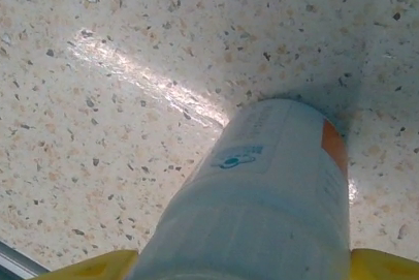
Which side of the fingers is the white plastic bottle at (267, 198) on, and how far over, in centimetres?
0.4 right
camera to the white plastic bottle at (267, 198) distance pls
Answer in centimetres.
7.7
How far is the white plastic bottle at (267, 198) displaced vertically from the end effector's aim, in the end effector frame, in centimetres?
2.5 up
